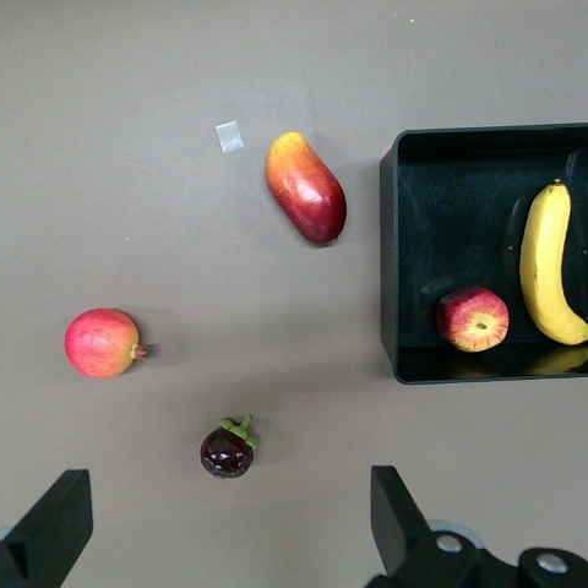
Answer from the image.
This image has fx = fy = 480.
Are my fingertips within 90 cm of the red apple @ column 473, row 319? Yes
